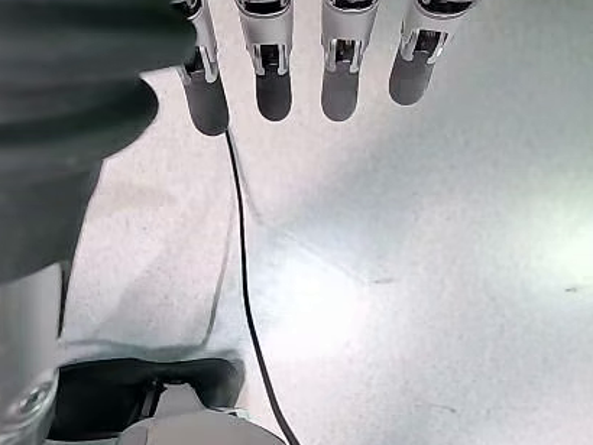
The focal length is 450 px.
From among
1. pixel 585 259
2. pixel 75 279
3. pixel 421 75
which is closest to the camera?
pixel 421 75

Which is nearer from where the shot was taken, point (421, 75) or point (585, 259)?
point (421, 75)

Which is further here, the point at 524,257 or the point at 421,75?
the point at 524,257

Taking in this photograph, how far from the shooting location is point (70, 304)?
19.66 inches

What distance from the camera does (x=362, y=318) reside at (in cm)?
56.7

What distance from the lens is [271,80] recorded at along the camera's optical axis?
0.564 ft

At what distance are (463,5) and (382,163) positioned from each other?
0.484 meters

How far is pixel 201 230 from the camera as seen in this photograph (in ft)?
1.760

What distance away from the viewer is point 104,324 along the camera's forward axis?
501mm

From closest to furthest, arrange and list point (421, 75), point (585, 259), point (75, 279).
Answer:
point (421, 75) → point (75, 279) → point (585, 259)

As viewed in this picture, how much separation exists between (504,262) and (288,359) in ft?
1.038

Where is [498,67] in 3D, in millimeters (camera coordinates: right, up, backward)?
(288, 223, -657)

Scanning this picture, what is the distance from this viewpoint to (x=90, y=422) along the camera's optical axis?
458mm

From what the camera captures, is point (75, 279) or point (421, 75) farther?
point (75, 279)

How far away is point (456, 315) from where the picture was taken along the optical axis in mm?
595

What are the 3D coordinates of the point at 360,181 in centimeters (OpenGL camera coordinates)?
(8.2, 5.4, -58.8)

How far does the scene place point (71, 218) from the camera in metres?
0.069

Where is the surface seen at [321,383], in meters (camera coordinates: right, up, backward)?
(0.030, -0.190, -0.546)

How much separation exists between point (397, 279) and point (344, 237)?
86 millimetres

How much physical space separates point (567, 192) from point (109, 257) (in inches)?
24.15

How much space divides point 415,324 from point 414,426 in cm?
12.2

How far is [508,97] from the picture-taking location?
654 mm

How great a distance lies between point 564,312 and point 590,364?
7.8 cm
